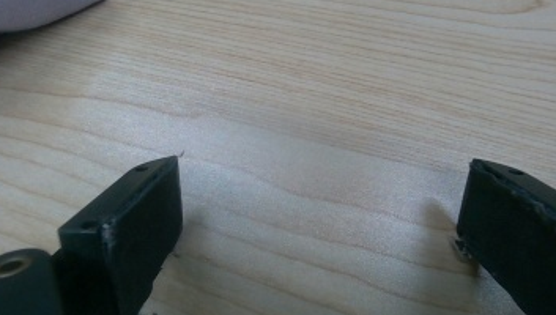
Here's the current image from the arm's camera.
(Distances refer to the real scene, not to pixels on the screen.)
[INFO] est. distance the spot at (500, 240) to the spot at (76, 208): 114 mm
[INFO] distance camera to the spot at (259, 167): 110 mm
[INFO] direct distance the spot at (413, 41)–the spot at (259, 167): 82 mm
